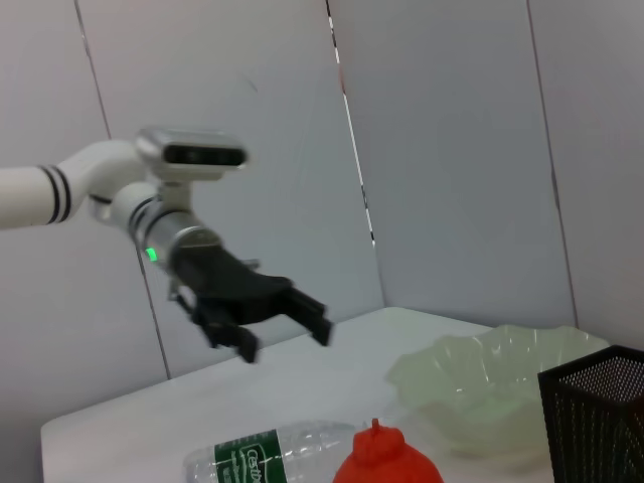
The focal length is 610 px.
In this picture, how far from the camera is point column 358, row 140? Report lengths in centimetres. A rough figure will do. 104 centimetres
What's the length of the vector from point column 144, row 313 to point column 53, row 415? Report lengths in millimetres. 185 millimetres
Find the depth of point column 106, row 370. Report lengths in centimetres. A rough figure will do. 90 centimetres
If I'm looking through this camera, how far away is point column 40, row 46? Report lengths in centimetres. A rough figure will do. 83 centimetres
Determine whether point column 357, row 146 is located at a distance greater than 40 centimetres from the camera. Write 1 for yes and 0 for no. 1
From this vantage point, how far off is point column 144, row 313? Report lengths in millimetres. 920 millimetres
